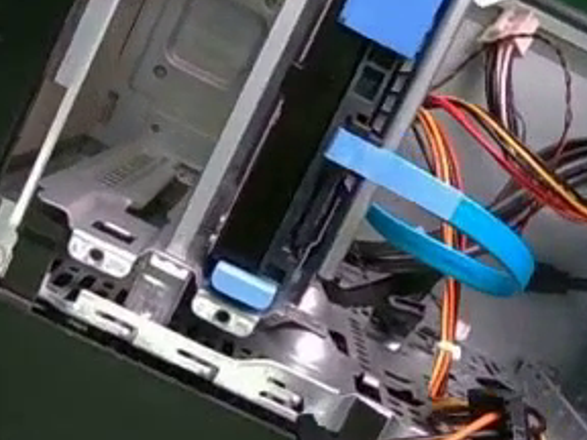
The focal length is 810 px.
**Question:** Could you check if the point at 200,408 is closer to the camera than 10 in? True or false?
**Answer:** True

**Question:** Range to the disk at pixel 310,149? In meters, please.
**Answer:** 0.206 m

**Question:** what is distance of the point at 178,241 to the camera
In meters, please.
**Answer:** 0.209 m

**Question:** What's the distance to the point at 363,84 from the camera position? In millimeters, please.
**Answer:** 207 mm

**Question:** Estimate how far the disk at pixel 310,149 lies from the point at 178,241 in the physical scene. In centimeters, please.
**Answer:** 4.2 cm

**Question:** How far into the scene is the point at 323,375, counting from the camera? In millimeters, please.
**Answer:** 212 mm

